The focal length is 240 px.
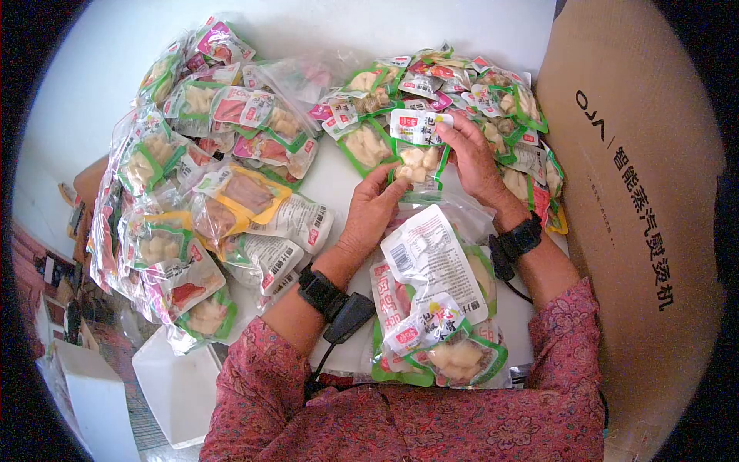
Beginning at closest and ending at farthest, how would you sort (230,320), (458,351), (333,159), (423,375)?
(458,351)
(423,375)
(230,320)
(333,159)

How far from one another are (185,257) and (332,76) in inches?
18.26

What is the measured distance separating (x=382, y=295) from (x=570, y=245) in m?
0.35

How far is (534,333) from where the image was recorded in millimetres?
255

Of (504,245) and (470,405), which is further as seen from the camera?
(504,245)

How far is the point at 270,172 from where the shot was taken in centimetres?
35.8

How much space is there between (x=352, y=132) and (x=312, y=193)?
124 mm

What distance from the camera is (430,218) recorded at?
0.26 meters

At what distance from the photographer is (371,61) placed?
0.43 metres

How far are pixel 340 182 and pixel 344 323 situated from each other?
0.777 ft

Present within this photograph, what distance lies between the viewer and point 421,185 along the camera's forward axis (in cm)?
31.2

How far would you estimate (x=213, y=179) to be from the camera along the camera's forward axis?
0.27m

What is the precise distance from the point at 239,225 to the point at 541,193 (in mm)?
469

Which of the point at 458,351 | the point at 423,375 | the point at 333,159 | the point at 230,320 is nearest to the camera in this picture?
the point at 458,351

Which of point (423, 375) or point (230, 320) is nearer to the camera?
point (423, 375)

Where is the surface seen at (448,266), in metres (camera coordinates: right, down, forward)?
(0.077, 0.036, 0.230)

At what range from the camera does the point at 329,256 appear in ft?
0.90

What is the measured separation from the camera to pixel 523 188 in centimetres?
33.3

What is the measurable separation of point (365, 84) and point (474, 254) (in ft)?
1.16

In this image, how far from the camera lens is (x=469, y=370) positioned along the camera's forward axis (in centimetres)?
20.2

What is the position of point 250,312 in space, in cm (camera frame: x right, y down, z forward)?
(-17.8, 11.8, 29.6)

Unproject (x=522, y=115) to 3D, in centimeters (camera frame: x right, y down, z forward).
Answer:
(26.5, -20.5, 32.2)
